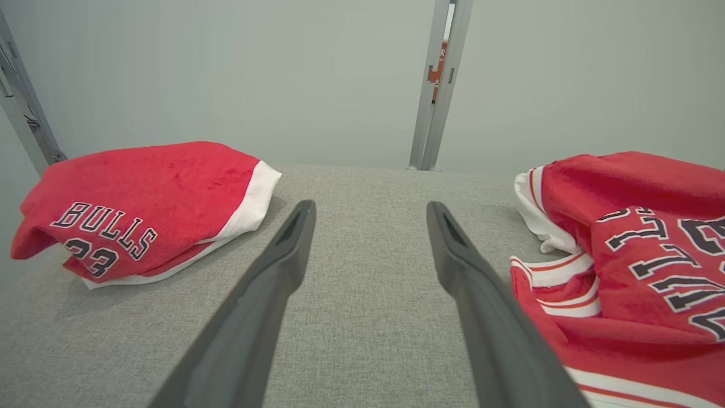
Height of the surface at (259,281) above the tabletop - 13.8 centimetres
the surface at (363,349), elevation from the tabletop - 0.0 centimetres
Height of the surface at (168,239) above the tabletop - 4.1 centimetres
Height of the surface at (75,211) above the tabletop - 7.8 centimetres
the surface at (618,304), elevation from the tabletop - 2.2 centimetres
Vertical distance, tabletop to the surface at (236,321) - 13.7 centimetres
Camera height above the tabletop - 19.6 centimetres
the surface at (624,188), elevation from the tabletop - 7.4 centimetres
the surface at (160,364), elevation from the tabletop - 0.0 centimetres
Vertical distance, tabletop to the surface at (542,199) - 3.8 centimetres
